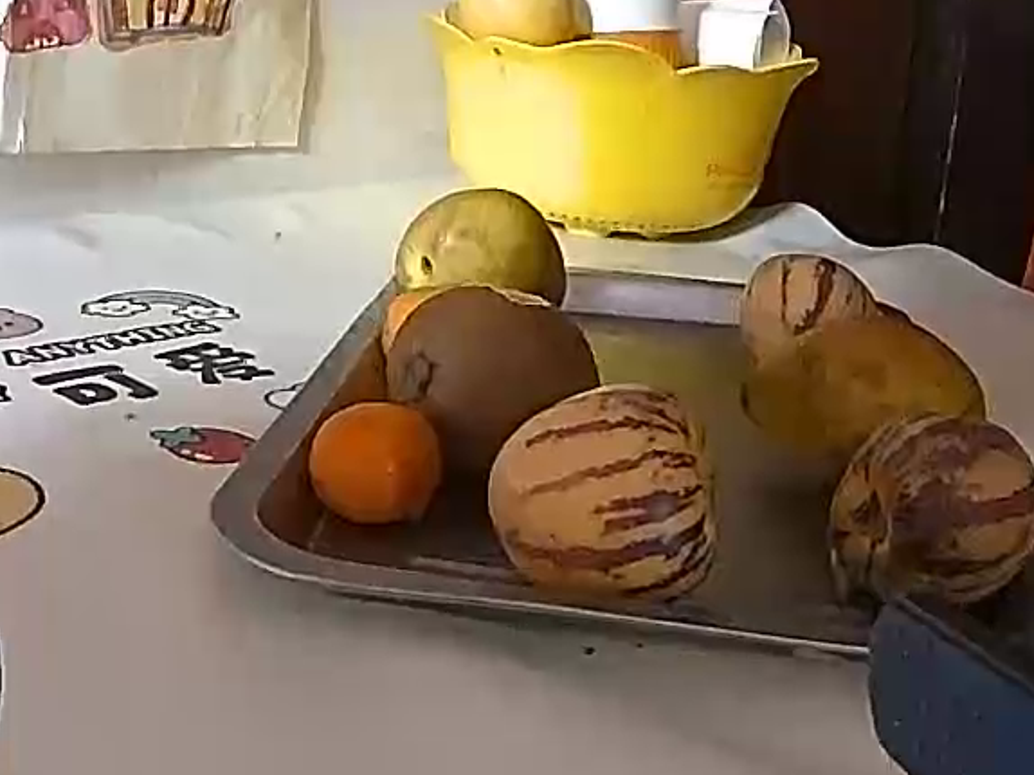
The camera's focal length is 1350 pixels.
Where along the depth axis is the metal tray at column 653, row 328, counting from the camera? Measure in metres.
~0.533 metres
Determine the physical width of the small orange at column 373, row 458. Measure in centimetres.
~3.4 centimetres
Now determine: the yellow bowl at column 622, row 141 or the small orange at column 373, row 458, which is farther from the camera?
the yellow bowl
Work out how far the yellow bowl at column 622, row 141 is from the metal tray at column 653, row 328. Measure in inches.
~5.8 inches
